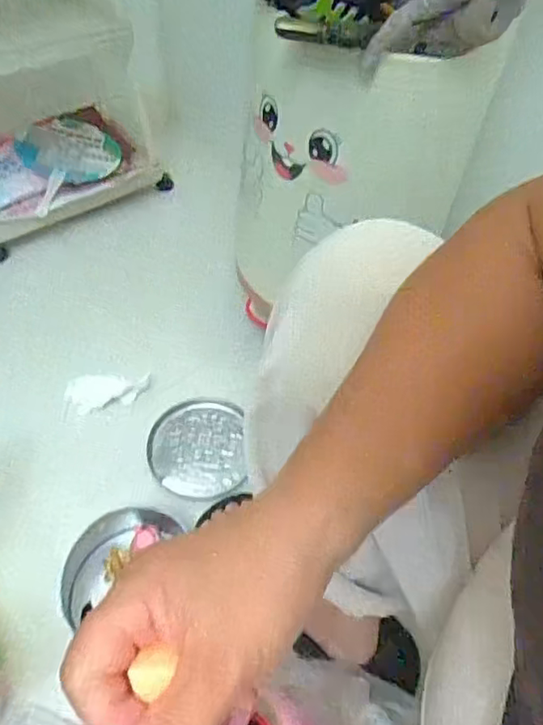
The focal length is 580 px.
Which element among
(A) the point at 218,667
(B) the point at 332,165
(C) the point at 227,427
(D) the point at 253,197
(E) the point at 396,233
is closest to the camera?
(A) the point at 218,667

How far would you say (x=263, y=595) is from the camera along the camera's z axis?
0.222 metres

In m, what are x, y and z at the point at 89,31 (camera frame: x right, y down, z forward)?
(-0.273, -0.495, 0.841)

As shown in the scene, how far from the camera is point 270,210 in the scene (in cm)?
60.8

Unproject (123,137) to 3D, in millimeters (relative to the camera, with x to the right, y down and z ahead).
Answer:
(-271, -414, 1041)

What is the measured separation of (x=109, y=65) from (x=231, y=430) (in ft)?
1.961

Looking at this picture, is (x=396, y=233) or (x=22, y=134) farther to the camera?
(x=22, y=134)

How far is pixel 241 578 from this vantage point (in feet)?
0.734

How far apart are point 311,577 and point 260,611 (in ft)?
0.075

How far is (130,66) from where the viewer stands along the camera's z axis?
87.1cm

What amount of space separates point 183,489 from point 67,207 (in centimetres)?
50.5

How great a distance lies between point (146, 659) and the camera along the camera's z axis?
8.96 inches

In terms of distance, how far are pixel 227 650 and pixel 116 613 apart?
0.044 metres

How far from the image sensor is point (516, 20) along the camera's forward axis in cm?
40.2

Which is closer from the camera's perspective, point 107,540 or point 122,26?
point 107,540

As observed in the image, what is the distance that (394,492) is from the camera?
0.914 feet

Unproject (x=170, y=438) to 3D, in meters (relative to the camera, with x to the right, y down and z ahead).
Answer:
(-0.128, 0.095, 0.753)

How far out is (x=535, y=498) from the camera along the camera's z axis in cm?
23.8

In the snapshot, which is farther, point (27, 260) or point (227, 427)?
point (27, 260)

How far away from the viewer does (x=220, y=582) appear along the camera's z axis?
0.733 ft

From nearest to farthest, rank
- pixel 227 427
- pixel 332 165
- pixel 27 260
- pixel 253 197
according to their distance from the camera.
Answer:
1. pixel 332 165
2. pixel 253 197
3. pixel 227 427
4. pixel 27 260

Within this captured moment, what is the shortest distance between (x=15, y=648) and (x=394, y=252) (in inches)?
20.79

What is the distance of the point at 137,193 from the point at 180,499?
53.5 cm
